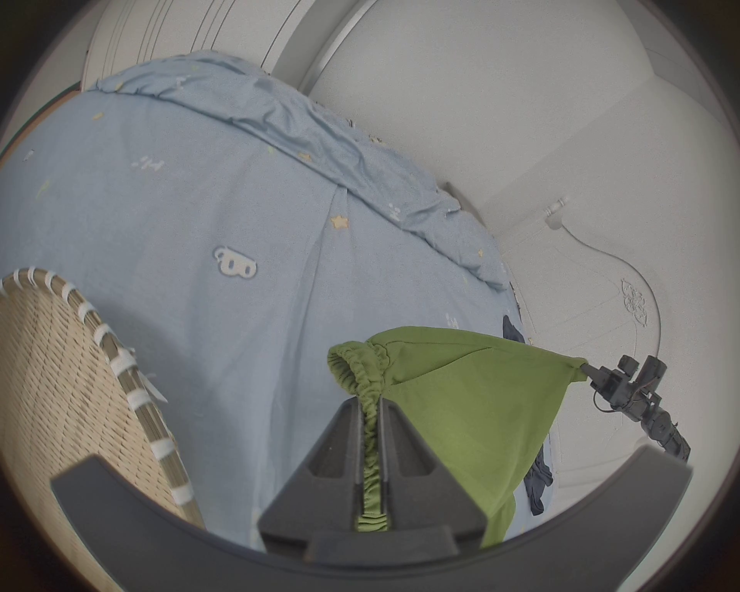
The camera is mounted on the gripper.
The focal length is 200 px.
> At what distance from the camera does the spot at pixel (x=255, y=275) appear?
It's roughly 20.2 cm from the lens.
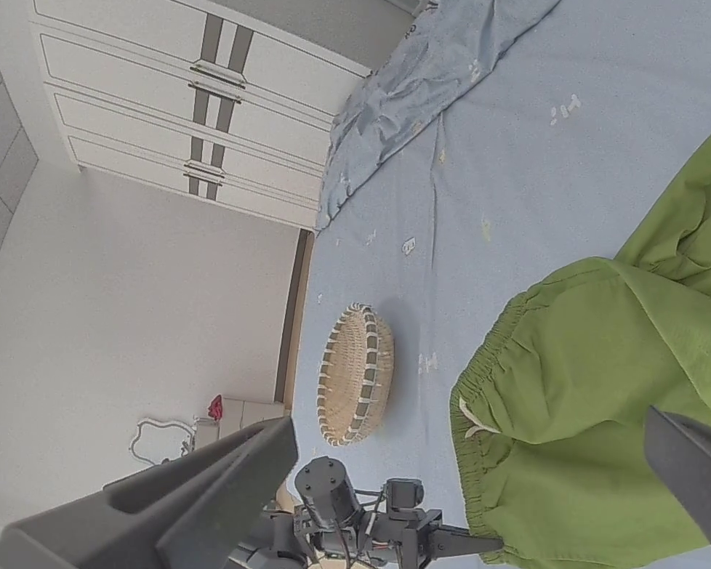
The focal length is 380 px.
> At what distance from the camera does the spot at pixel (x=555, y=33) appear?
It's roughly 43.3 cm from the lens.
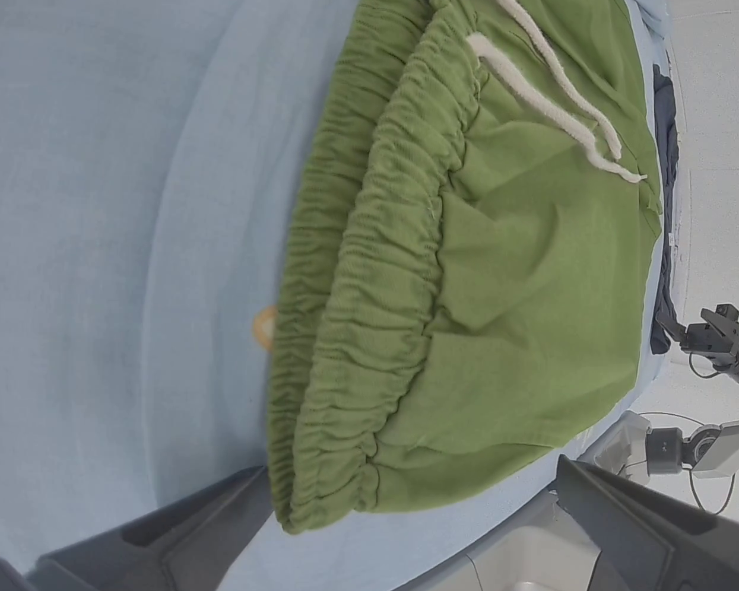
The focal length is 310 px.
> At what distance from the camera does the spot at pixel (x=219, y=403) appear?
It's roughly 7.5 cm from the lens.
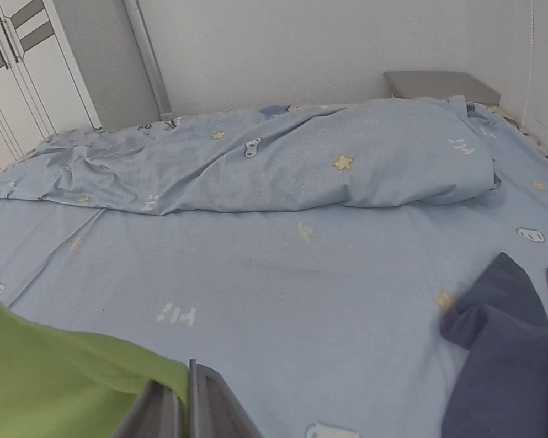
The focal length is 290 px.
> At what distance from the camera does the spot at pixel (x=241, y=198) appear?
It's roughly 50.9 cm from the lens.
